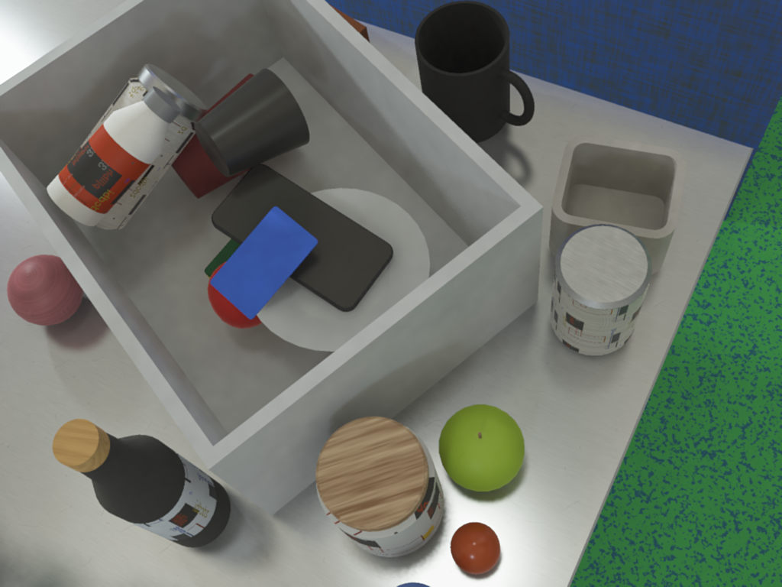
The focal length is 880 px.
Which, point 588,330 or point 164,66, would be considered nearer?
point 588,330

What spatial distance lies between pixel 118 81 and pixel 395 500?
0.476 meters

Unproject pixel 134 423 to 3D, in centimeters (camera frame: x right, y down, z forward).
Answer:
(-23.2, 11.8, 79.6)

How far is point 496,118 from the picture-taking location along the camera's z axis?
33.48 inches

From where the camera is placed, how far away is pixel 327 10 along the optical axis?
745 millimetres

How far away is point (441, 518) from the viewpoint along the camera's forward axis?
727 mm

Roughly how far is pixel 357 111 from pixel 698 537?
869 mm

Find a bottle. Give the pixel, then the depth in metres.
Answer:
(146, 483), 0.604 metres

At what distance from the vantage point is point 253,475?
2.146 ft

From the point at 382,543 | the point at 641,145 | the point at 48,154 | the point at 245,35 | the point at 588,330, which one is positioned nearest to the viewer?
the point at 382,543

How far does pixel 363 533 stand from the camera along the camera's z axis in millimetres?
628

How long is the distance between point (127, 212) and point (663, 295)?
1.598 feet

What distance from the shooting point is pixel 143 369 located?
62.9cm

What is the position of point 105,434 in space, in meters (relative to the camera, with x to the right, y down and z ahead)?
(-0.182, 0.089, 0.559)

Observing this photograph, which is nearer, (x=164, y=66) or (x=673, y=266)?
(x=673, y=266)

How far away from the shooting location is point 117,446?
57.5 cm

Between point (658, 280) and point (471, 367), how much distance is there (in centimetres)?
18.6

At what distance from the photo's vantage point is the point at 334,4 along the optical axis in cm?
151.5
